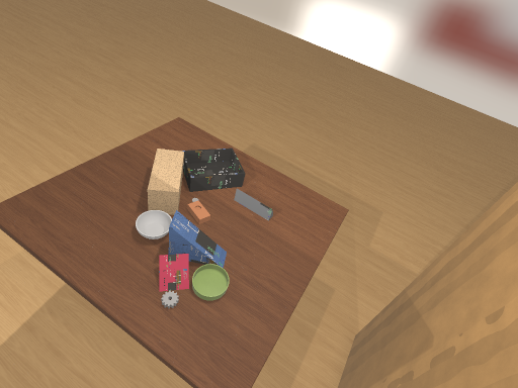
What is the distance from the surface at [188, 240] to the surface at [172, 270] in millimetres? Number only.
77
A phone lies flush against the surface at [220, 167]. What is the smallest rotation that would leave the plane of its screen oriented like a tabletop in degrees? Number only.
1
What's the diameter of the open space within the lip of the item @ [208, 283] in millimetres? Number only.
83
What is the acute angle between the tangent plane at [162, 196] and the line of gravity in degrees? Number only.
0
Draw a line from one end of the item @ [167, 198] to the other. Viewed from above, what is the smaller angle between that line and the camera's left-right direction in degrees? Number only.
84
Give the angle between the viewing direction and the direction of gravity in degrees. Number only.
48
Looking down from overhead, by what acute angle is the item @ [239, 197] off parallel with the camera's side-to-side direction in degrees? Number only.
31
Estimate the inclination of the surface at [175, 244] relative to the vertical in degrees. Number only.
0
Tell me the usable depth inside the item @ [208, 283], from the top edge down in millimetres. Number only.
16
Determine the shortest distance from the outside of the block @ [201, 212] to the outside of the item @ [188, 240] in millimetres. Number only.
71
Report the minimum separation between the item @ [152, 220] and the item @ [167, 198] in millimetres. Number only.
15
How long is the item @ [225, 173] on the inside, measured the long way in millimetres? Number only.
162
